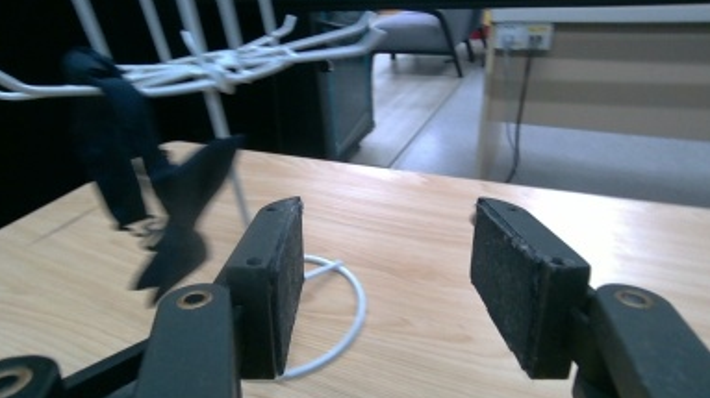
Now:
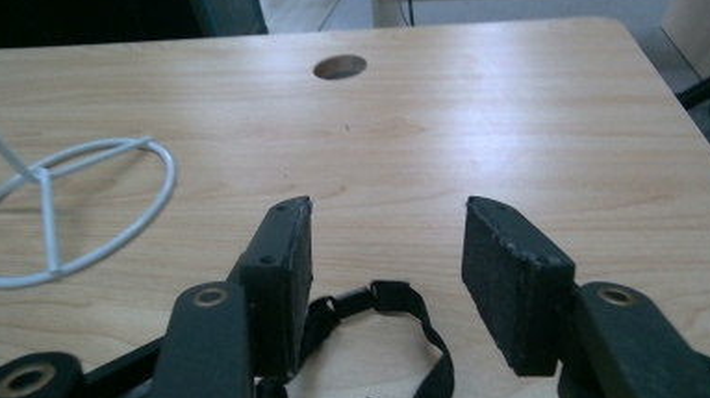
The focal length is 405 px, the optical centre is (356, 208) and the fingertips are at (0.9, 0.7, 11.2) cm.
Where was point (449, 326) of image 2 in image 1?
out of view
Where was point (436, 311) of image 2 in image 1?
out of view
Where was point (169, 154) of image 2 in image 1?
[356, 280]
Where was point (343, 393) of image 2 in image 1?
out of view
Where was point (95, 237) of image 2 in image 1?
[304, 348]
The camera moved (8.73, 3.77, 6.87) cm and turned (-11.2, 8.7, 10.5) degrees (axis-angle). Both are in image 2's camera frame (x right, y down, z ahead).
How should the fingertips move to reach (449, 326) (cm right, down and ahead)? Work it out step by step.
In image 1: out of view, so can't triangulate
Depth ≈ 17.8 cm
Right of the camera = (x - centre x) × depth / focal length = (449 - 356) × 17.8 / 405 = 4.1 cm
Down from the camera = (y - centre y) × depth / focal length = (326 - 208) × 17.8 / 405 = 5.2 cm
From the fingertips = (right, down, depth) - fingertips = (4.1, 5.2, 17.8) - (0.9, 0.7, 11.2) = (3.2, 4.5, 6.6) cm
Would closing now pinch that exact spot? no
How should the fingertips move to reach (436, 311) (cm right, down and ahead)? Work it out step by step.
In image 1: out of view, so can't triangulate
Depth ≈ 18.3 cm
Right of the camera = (x - centre x) × depth / focal length = (436 - 356) × 18.3 / 405 = 3.6 cm
Down from the camera = (y - centre y) × depth / focal length = (311 - 208) × 18.3 / 405 = 4.7 cm
From the fingertips = (right, down, depth) - fingertips = (3.6, 4.7, 18.3) - (0.9, 0.7, 11.2) = (2.7, 4.0, 7.1) cm
Would closing now pinch that exact spot? no
